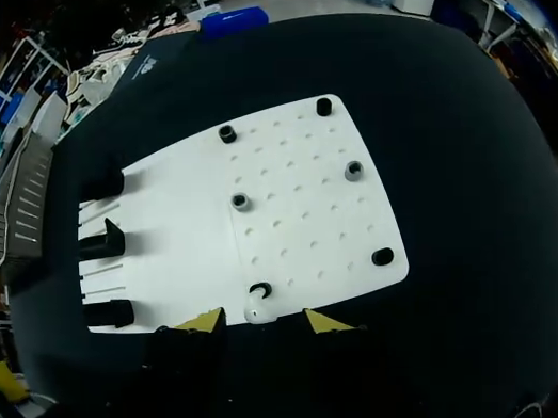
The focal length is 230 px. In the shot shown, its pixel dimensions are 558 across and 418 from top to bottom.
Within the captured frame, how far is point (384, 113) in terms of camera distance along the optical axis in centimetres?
17.3

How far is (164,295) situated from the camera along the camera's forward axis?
0.147 m

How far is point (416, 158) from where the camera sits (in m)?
0.158

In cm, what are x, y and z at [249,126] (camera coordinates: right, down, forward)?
(-2.4, -6.9, 17.6)

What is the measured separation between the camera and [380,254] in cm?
12.8

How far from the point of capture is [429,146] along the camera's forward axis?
0.159m

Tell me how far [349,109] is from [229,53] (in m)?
0.167

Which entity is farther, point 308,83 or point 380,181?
point 308,83

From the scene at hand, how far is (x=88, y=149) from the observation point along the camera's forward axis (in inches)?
9.00

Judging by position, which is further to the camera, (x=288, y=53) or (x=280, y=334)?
(x=288, y=53)

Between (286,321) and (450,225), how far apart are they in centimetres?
14.6

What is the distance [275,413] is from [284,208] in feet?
0.519

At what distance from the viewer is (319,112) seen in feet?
0.549

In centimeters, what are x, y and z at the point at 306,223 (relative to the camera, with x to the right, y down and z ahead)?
(1.8, 0.9, 14.8)

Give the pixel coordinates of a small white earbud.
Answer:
(257, 308)

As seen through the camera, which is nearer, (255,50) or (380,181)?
(380,181)

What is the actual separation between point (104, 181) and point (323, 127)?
0.201 m

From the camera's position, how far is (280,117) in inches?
6.87
